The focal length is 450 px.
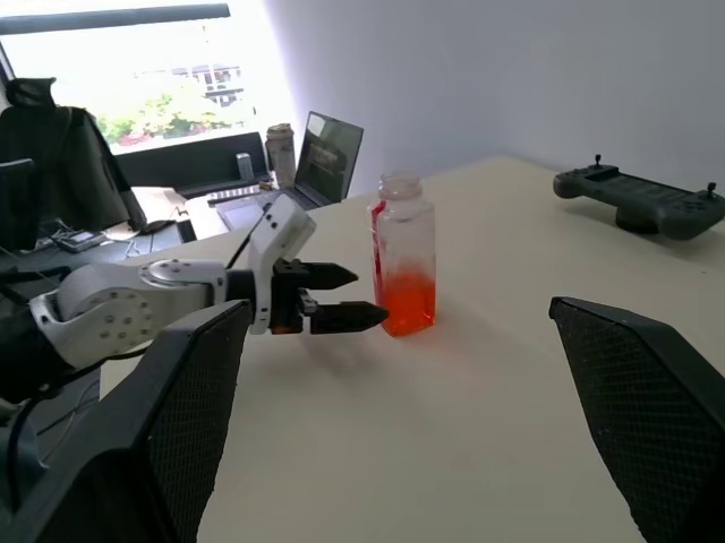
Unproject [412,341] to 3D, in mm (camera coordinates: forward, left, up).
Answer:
(439, -57, -67)

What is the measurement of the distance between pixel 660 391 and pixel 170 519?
0.245 feet

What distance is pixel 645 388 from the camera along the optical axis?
0.07 metres

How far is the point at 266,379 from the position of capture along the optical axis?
0.41m

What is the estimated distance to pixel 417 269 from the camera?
0.41 meters

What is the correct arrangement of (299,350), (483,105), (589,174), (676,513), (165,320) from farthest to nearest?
(483,105), (589,174), (299,350), (165,320), (676,513)

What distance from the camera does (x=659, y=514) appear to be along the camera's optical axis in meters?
0.07

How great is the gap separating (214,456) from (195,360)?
19 millimetres

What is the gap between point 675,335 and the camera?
0.239 ft

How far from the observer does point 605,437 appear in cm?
8.1

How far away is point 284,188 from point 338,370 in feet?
3.36

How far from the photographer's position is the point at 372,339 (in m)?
0.45

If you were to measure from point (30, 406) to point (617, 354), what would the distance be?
0.38 m

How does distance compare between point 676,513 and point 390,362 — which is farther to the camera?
point 390,362

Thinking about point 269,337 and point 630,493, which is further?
point 269,337

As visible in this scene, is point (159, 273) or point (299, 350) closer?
point (159, 273)

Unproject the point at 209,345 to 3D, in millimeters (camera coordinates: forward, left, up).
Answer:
(78, 26, -13)

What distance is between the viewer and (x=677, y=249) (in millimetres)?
544

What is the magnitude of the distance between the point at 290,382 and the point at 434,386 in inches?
5.01

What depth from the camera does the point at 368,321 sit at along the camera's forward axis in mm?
411

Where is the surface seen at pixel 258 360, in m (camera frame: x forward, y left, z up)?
(0.430, 0.093, -0.084)

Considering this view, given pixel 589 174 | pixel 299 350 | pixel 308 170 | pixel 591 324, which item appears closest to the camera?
pixel 591 324

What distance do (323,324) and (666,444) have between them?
13.18 inches
